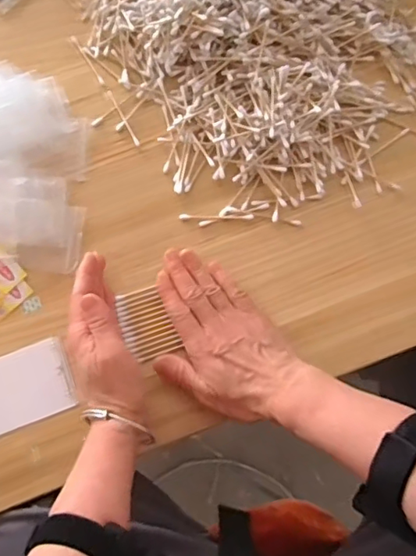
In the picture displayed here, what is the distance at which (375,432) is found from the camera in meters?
0.393

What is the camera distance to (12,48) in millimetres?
538

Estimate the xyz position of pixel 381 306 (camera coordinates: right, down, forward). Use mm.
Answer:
(152, 23, 509)

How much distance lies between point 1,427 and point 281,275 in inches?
11.20

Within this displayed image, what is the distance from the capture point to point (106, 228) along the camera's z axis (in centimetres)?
49.7

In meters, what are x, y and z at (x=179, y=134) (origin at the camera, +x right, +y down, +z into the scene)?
(-0.029, -0.143, 0.521)

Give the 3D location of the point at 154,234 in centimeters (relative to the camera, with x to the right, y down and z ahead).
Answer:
(-5.1, -4.1, 50.2)

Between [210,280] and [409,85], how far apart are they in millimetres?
287

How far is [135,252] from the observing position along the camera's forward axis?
495mm

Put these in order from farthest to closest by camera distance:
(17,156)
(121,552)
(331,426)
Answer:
(17,156) > (331,426) > (121,552)

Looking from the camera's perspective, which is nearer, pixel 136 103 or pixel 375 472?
pixel 375 472

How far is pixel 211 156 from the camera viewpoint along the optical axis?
51.7 cm

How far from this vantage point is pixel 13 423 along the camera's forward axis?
468 mm

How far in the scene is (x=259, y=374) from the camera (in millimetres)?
444

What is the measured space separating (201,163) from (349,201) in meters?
0.143

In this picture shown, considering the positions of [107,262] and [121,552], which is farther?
[107,262]

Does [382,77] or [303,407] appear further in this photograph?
[382,77]

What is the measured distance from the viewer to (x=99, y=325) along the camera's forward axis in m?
0.407

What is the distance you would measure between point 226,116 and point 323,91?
10.1 centimetres

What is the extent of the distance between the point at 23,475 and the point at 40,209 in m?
0.237

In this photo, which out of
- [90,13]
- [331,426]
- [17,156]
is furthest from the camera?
[90,13]

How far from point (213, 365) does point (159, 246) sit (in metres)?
0.122

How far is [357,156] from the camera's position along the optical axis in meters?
0.533
